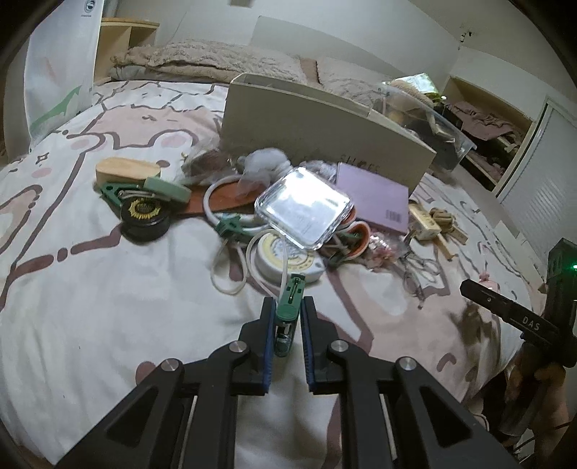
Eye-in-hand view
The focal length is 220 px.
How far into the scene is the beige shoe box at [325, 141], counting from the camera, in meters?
0.247 m
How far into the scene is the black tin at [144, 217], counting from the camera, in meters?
0.158 m
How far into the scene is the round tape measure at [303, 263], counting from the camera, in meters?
0.179 m
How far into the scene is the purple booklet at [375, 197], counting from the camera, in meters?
0.234 m
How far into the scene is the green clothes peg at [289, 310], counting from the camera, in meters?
0.110 m
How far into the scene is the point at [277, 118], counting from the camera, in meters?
0.221 m
